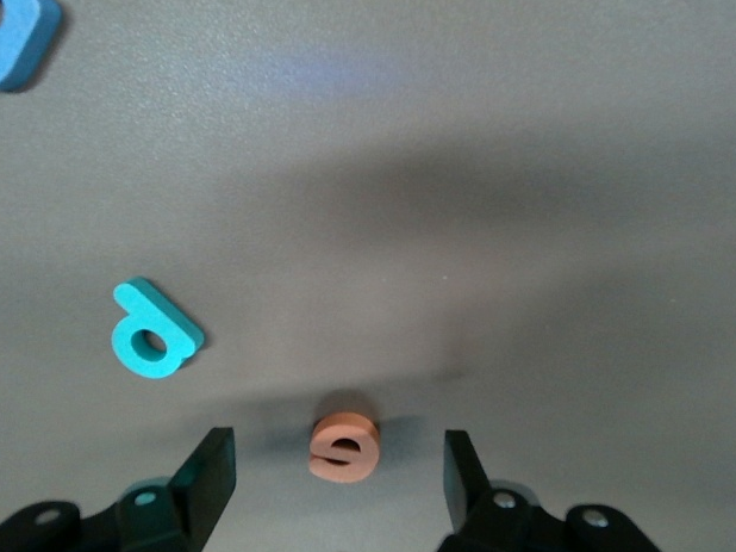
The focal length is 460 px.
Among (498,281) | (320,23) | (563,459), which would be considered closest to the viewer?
(320,23)

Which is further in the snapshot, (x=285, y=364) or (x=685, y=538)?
(x=685, y=538)

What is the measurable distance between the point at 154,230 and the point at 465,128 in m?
0.103

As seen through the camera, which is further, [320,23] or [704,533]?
[704,533]

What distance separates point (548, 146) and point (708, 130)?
48mm

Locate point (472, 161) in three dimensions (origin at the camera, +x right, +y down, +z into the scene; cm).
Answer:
(3.2, -3.5, 14.1)

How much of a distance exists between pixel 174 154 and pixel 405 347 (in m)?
0.097

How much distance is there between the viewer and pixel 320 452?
0.534 ft

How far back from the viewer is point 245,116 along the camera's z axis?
5.42 inches

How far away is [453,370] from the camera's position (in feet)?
0.531

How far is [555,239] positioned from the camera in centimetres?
14.7

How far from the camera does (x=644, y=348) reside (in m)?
0.159

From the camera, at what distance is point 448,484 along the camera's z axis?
142 millimetres

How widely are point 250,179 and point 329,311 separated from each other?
50 millimetres

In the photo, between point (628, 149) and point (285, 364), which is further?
point (285, 364)

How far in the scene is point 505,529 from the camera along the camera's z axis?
9.9cm

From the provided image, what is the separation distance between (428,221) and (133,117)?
0.094 metres

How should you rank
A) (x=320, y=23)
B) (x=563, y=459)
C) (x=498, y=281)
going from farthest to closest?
1. (x=563, y=459)
2. (x=498, y=281)
3. (x=320, y=23)

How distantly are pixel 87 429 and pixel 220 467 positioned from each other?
0.216ft

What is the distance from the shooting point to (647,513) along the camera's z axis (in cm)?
18.0

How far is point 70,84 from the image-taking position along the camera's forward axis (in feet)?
0.445

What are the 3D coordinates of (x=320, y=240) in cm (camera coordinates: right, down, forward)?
(-1.5, -1.1, 14.9)

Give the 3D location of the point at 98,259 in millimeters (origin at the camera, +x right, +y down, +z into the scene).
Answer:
(-88, -5, 151)
